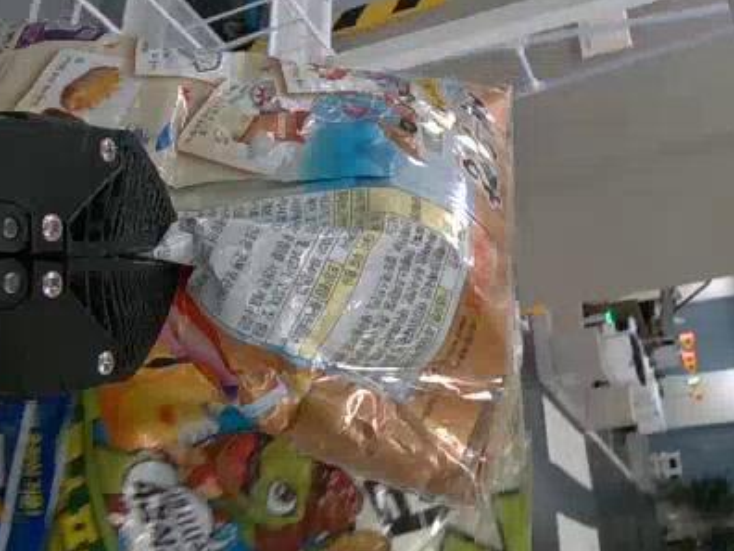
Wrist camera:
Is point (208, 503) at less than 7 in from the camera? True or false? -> false
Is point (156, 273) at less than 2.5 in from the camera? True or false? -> false
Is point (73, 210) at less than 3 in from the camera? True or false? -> false
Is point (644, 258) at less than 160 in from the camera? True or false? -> true
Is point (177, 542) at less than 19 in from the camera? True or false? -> true
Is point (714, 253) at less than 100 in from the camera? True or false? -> true
